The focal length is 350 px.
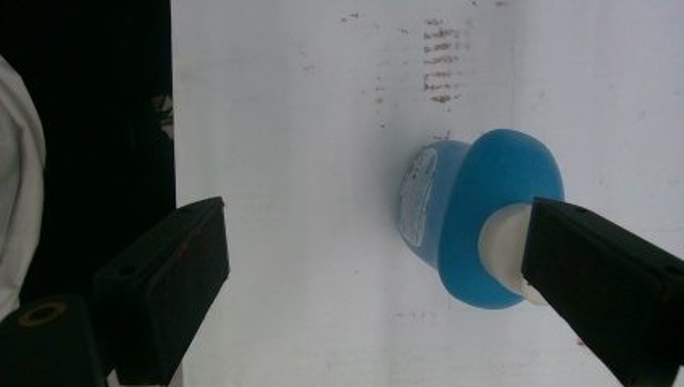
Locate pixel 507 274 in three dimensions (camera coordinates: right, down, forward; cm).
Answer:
(6.1, 3.0, 12.8)

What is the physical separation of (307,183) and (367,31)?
14.2 centimetres

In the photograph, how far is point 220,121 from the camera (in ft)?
1.03

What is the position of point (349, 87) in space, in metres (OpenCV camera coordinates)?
(0.007, -0.092, 0.308)

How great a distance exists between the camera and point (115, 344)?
6.2 cm

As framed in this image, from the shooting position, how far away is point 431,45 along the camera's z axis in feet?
1.00

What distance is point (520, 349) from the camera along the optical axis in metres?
0.32

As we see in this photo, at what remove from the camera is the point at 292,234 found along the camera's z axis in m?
0.32

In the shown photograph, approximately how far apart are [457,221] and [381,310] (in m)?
0.19

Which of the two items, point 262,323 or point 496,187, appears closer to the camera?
point 496,187

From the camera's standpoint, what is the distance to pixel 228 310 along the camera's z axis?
1.067 ft

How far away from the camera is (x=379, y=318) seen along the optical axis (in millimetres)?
322

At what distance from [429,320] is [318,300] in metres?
0.10

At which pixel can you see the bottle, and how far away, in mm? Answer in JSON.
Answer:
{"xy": [484, 218], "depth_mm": 146}

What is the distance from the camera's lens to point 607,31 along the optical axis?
300 mm

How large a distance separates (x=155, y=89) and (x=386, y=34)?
32.5 centimetres

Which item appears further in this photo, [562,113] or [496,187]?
[562,113]
